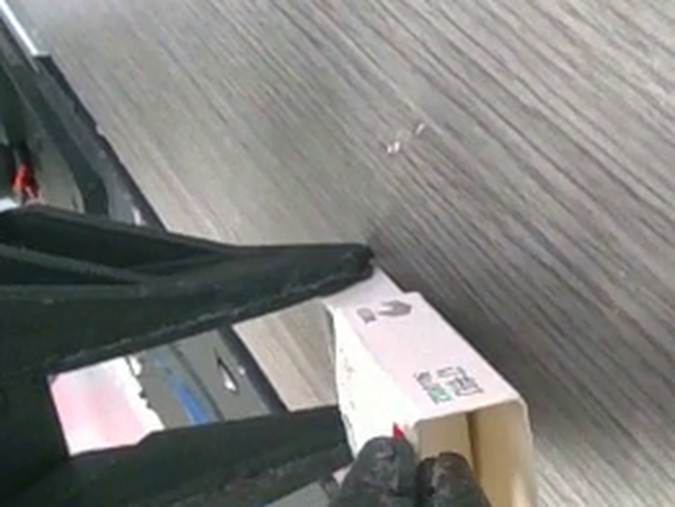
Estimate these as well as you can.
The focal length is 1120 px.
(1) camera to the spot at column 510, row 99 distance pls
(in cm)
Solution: The depth is 15.7 cm.
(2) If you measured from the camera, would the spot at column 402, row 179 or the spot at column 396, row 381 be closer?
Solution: Closer: the spot at column 396, row 381
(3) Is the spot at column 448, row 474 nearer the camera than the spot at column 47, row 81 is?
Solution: yep
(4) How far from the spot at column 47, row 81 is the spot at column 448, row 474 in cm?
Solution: The distance is about 35.3 cm.
